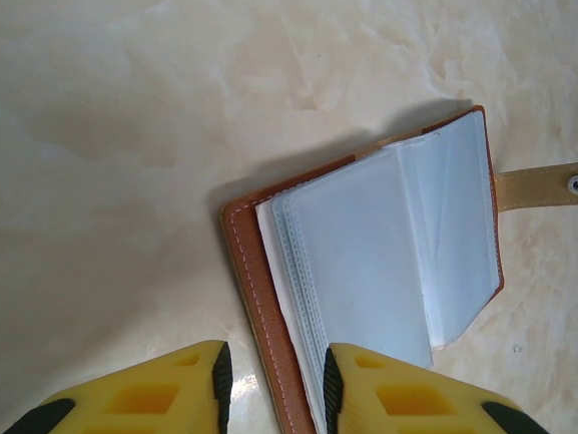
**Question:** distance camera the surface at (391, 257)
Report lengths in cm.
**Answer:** 15.0cm

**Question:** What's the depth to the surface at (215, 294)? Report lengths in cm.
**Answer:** 11.8cm

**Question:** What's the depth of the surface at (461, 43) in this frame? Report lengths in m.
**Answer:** 0.196m

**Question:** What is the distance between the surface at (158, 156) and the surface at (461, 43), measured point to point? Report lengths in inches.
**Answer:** 6.6in

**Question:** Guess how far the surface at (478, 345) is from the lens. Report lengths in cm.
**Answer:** 22.3cm

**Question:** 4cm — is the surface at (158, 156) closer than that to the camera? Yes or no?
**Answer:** no

